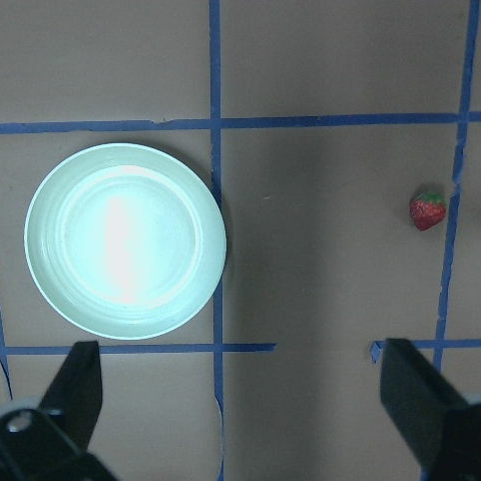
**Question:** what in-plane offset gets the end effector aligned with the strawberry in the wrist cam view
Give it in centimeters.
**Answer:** right 19.2; up 1.0

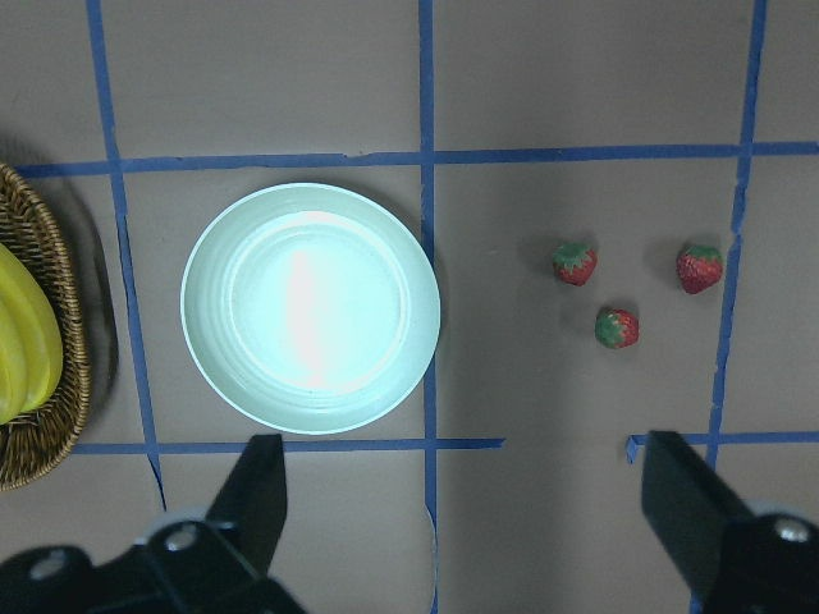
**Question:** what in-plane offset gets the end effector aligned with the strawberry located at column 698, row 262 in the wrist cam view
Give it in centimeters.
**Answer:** right 18.6; up 1.1

